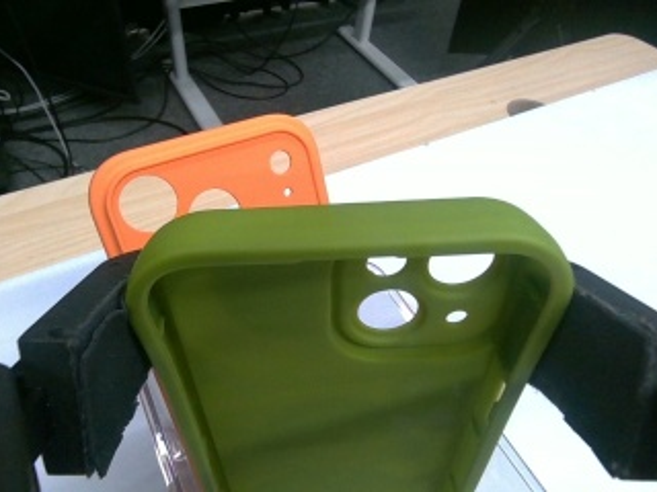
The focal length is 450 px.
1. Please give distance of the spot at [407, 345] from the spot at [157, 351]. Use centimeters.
5.0
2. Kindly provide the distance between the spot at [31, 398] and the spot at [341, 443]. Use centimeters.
7.1
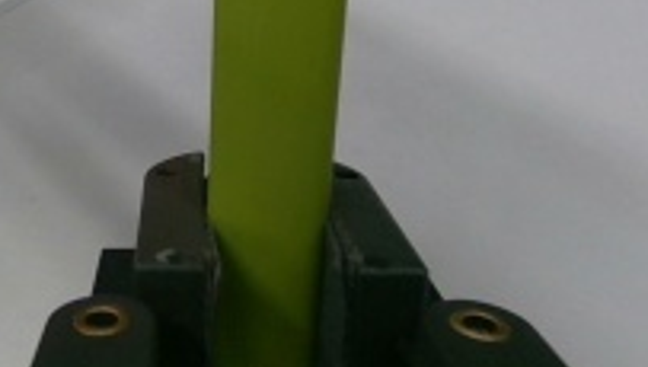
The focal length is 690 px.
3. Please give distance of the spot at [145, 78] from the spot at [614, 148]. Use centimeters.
15.5
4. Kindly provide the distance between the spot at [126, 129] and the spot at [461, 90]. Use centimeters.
11.4
